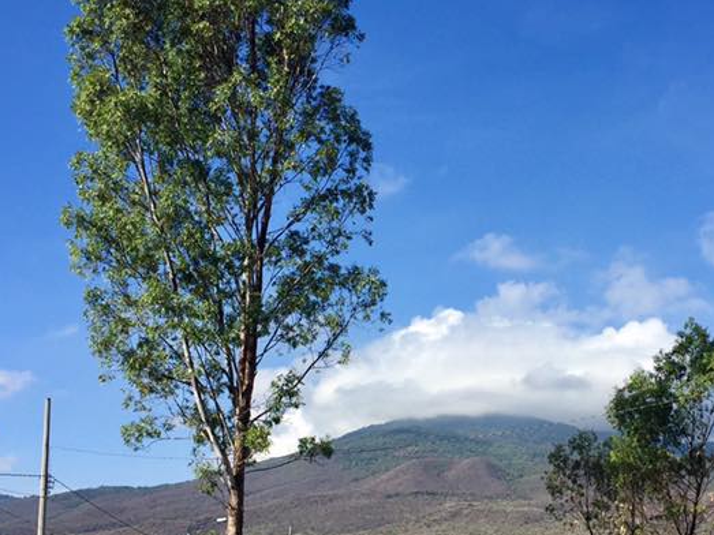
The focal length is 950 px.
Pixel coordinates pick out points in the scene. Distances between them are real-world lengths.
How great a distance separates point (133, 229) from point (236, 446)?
638 cm

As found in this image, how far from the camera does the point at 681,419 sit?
29.8 meters

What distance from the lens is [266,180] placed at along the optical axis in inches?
1102

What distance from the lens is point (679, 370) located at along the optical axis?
29.8 metres

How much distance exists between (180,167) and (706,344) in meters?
17.0

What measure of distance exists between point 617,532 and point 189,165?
18.4 meters

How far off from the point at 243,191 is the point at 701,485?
17.0m

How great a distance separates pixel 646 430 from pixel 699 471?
84.1 inches

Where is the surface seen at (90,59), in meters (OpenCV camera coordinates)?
(-7.44, -5.83, 28.59)

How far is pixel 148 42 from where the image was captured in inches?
1123

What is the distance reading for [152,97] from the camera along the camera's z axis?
87.1 feet

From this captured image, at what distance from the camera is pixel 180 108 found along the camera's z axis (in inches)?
1075

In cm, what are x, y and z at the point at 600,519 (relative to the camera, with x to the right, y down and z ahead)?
(856, 890, 3250)

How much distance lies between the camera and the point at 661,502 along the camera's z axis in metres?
30.4

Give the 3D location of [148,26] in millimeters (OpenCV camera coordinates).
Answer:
(-5805, -6749, 28404)

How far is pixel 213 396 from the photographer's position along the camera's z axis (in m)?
27.2

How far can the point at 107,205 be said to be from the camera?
2660 centimetres

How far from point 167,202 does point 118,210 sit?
137cm
